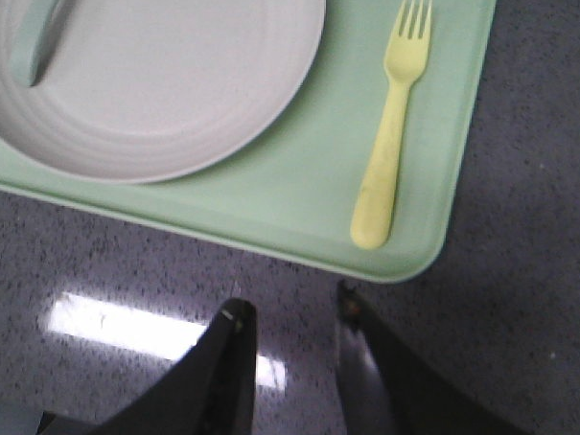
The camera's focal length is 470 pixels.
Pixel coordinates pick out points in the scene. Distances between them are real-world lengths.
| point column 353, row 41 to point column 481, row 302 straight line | 6.9in |
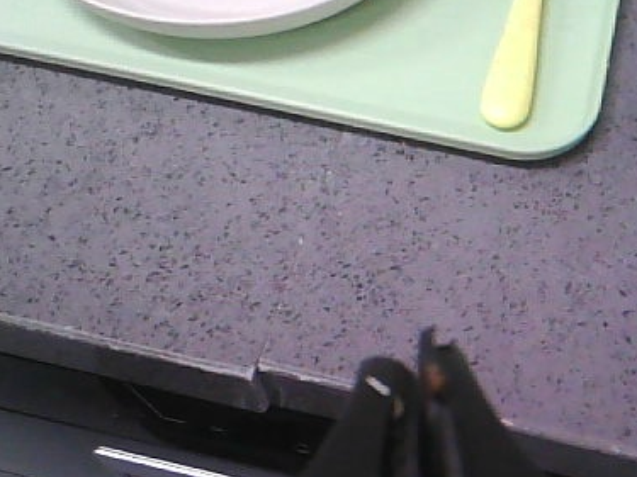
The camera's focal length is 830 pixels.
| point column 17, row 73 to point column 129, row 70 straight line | 2.4in |
